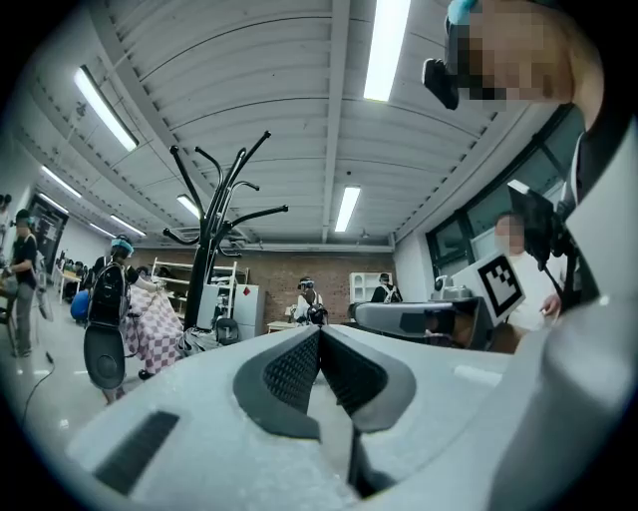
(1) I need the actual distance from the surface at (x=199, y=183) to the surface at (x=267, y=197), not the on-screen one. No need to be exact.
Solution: 1.1 metres.
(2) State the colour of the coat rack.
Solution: The coat rack is black.
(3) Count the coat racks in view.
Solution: There is one coat rack.
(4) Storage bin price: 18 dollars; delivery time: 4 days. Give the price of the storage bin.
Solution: The storage bin costs 18 dollars.
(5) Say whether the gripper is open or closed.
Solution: Closed, tips together
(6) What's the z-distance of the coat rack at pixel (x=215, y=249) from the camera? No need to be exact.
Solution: 0.4 metres.
